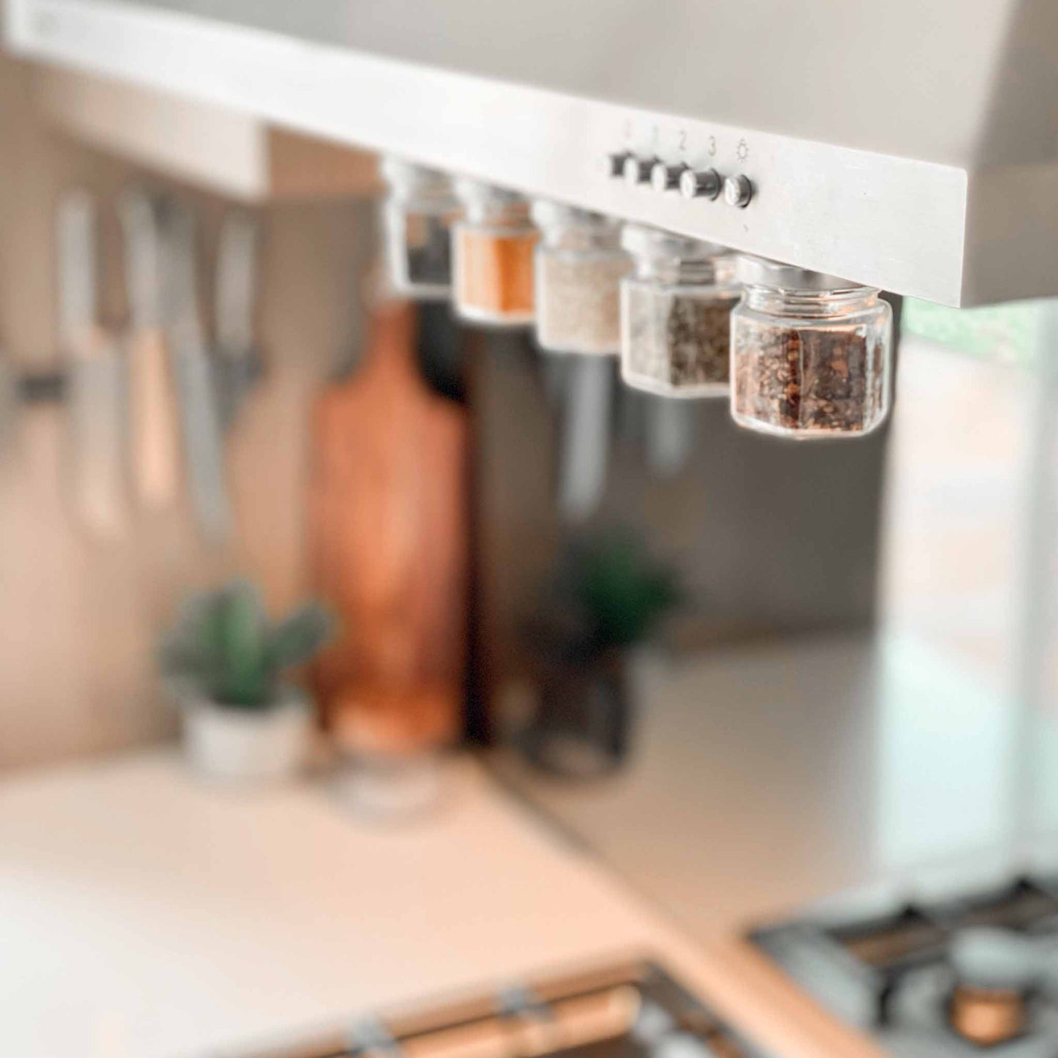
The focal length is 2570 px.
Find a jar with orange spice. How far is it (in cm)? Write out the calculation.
Position in the image: (493, 256)
Opposite edges: (487, 184), (498, 325)
Size in the image = √((498 - 487)² + (325 - 184)²) = 141 px
True size ≈ 6.4 cm
Depth = focal length · true size / size in the image = 2570 · 6.4 / 141 = 116.7 cm
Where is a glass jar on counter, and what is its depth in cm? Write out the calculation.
Position in the image: (810, 354)
Opposite edges: (748, 256), (856, 434)
Size in the image = √((856 - 748)² + (434 - 256)²) = 208 px
True size ≈ 7.7 cm
Depth = focal length · true size / size in the image = 2570 · 7.7 / 208 = 95.1 cm
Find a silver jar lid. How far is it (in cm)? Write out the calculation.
Position in the image: (787, 276)
Opposite edges: (735, 268), (872, 288)
Size in the image = √((872 - 735)² + (288 - 268)²) = 138 px
True size ≈ 5.1 cm
Depth = focal length · true size / size in the image = 2570 · 5.1 / 138 = 95.0 cm
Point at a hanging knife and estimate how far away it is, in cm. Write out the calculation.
Position in the image: (91, 373)
Opposite edges: (72, 192), (107, 535)
Size in the image = √((107 - 72)² + (535 - 192)²) = 345 px
True size ≈ 25.5 cm
Depth = focal length · true size / size in the image = 2570 · 25.5 / 345 = 190.0 cm
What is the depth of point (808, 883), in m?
1.54
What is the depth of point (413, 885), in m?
1.76
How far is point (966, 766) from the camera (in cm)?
138.3
